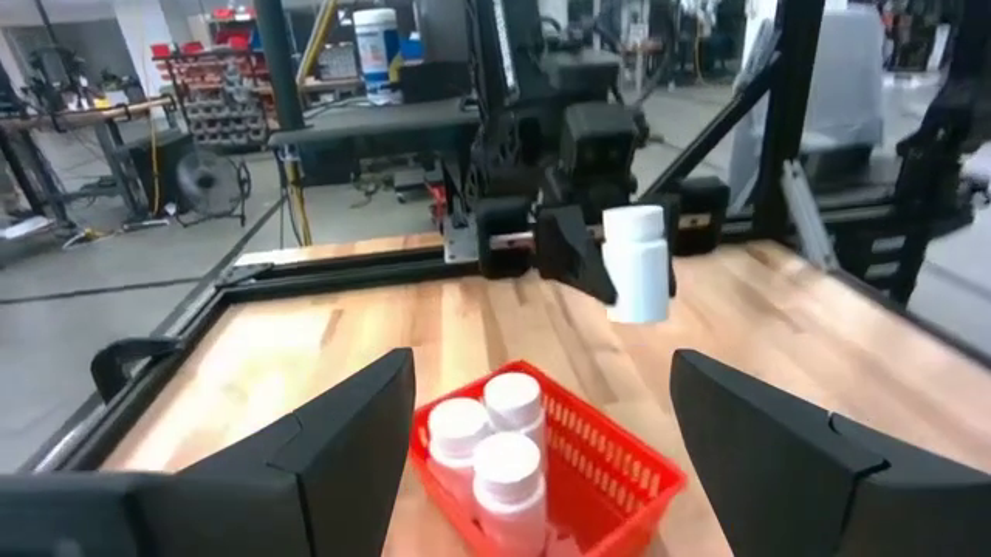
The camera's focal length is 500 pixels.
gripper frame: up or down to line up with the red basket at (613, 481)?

It's down in the gripper's frame.

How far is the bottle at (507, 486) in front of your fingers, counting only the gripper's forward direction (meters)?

That'd be 0.111 m.

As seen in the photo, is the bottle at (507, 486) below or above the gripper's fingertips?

In the photo, the bottle at (507, 486) is below the gripper's fingertips.

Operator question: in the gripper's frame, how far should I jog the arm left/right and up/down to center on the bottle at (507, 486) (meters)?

You'd move 0.007 m to the left and 0.132 m down.

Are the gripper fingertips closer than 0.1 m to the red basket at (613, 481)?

No

